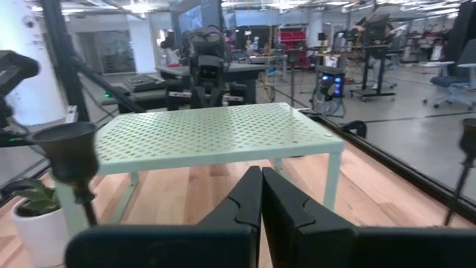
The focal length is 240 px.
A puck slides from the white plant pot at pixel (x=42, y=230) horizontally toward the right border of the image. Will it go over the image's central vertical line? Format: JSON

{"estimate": "yes"}

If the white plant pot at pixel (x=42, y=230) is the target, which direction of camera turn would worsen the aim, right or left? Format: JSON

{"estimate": "right"}

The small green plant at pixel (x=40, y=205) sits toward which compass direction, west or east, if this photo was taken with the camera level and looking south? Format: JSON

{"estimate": "east"}

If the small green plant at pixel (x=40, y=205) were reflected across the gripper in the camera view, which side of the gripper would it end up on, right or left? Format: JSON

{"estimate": "right"}

